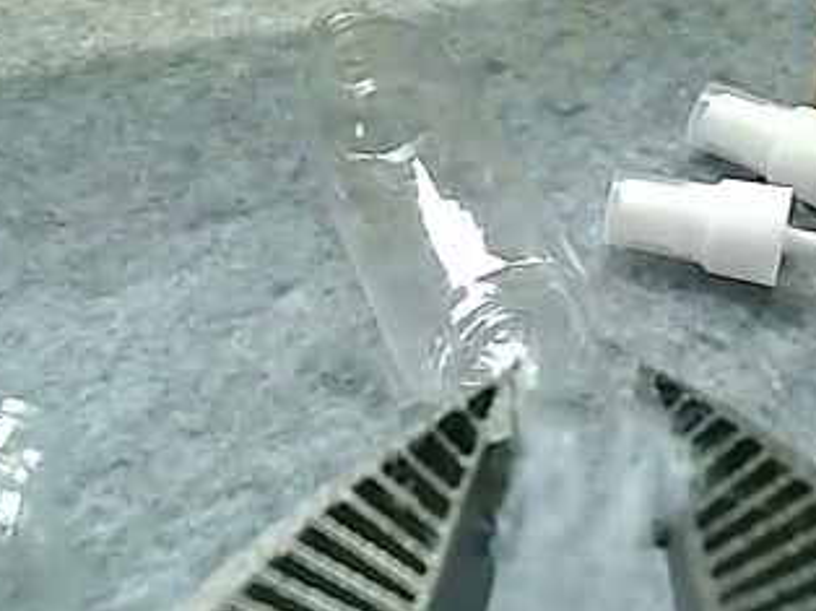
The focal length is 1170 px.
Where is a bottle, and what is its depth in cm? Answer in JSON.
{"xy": [471, 276], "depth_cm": 26.7}
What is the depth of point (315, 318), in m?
0.256
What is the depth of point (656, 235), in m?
0.266
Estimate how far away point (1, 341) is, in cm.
24.5
